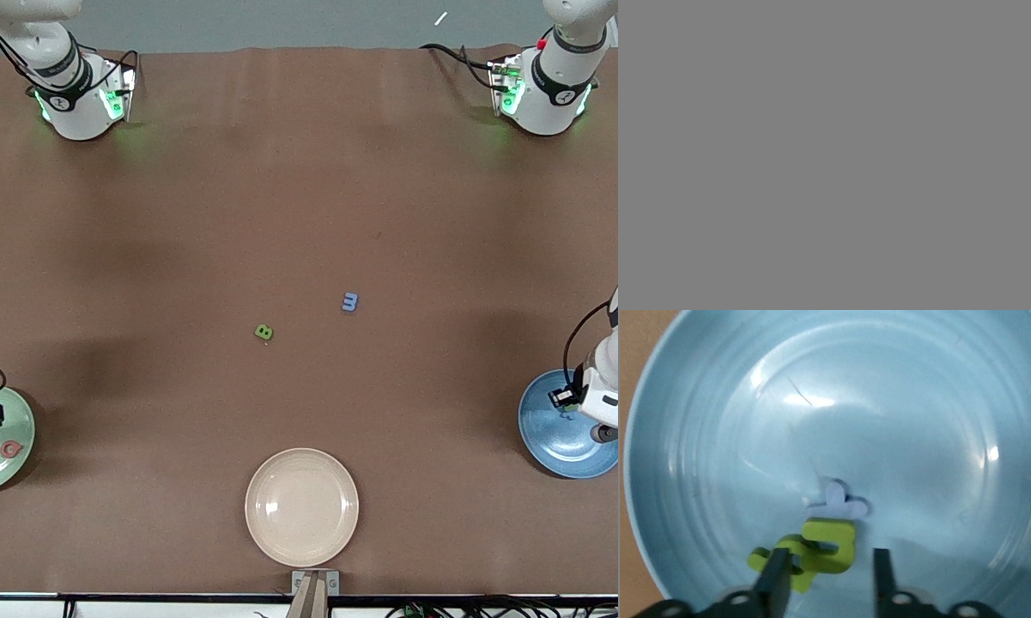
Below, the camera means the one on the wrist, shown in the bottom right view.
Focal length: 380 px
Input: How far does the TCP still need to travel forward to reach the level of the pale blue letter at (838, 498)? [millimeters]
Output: 16 millimeters
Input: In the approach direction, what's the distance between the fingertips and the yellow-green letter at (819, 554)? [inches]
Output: 0.4 inches
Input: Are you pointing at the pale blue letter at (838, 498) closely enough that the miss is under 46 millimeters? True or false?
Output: true
